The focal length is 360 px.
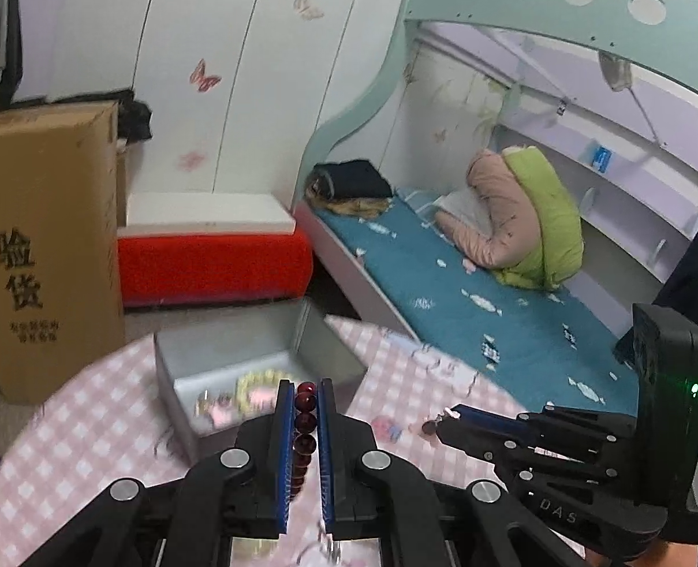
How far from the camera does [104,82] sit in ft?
3.117

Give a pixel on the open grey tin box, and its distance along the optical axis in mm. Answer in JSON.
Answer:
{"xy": [327, 344], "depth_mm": 312}

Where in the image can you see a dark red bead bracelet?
(305, 424)

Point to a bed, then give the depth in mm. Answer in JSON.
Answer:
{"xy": [480, 307], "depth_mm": 1201}

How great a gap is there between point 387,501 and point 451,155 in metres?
2.120

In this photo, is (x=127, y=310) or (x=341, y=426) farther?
(x=127, y=310)

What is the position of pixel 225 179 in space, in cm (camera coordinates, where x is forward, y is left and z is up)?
(146.2, 53.3, 46.3)

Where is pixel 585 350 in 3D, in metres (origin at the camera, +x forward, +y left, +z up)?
(1.199, -0.968, -0.253)

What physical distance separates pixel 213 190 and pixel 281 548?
4.934 ft

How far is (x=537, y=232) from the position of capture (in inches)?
53.54

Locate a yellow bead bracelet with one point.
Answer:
[258,382]

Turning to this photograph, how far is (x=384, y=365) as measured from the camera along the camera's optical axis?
0.386 metres

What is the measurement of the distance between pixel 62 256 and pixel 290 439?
2.713 ft

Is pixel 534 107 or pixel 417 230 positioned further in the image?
pixel 534 107

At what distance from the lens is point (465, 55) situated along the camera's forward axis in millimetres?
1551

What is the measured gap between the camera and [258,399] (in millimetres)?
290

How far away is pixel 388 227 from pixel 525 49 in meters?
1.544

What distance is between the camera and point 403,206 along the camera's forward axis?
181.4cm

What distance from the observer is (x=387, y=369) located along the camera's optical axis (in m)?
0.382

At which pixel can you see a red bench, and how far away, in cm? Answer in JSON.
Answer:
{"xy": [214, 266], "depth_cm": 125.4}

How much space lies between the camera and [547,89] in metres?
1.638

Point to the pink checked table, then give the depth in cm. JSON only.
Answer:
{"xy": [75, 462], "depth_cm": 18.4}

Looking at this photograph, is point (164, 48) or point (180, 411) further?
point (164, 48)
